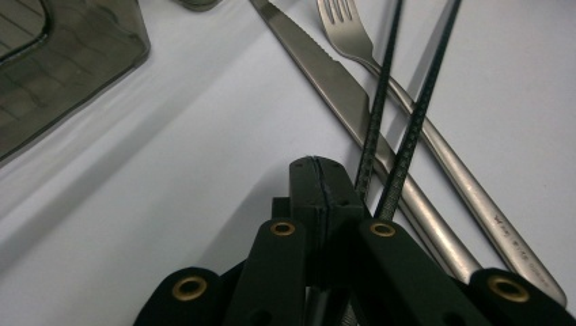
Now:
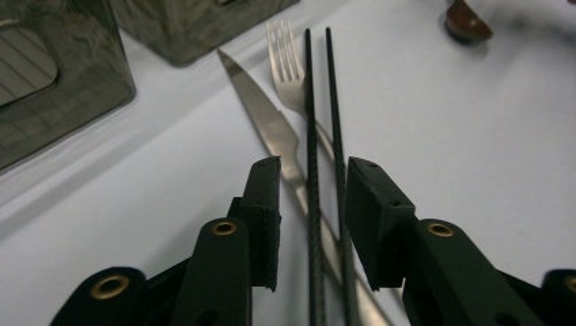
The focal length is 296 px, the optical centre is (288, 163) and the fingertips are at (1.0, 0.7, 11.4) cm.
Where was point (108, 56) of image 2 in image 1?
[107, 1]
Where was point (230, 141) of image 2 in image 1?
[284, 104]
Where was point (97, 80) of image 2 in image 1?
[95, 35]
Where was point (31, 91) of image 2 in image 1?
[7, 52]
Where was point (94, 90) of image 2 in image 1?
[94, 48]
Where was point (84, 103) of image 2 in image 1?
[86, 68]
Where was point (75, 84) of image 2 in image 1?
[67, 41]
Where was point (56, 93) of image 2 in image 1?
[44, 54]
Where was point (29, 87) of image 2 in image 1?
[2, 47]
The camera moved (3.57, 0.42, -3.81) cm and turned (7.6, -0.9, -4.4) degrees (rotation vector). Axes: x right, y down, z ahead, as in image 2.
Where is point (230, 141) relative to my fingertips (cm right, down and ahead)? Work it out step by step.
Same point in image 1: (284, 104)
Lens distortion: small
Without the rotation = (284, 104) rotated by (-7.6, 0.9, 4.4) degrees = (292, 144)
Disparity in x = 292 - 230 = 62 px
Pixels from centre = 292 - 288 = 4 px
Depth = (focal length * move right - pixels from centre * move ahead) / disparity = (296 * 3.57 - 4 * (-3.81)) / 62 = (1056.72 - (-15.24)) / 62 = 1071.96 / 62 = 17.3 cm
Right of the camera = (x - centre x) * depth / focal length = (230 - 288) * 17.3 / 296 = -3.4 cm
Down from the camera = (y - centre y) * depth / focal length = (141 - 163) * 17.3 / 296 = -1.3 cm
Offset = (right, down, depth) - fingertips = (-3.4, -1.3, 17.3) - (1.0, 0.7, 11.4) = (-4.4, -2.0, 5.9) cm
Between the fingers? no
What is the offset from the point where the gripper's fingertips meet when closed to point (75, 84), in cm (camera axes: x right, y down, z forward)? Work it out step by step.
Same point in image 1: (67, 41)
Lens distortion: small, but the point shifts too little to triangulate reliably
Depth ≈ 14.4 cm
Right of the camera = (x - centre x) * depth / focal length = (75 - 288) * 14.4 / 296 = -10.4 cm
Down from the camera = (y - centre y) * depth / focal length = (84 - 163) * 14.4 / 296 = -3.8 cm
Offset = (right, down, depth) - fingertips = (-10.4, -3.8, 14.4) - (1.0, 0.7, 11.4) = (-11.4, -4.5, 3.0) cm
Between the fingers? no
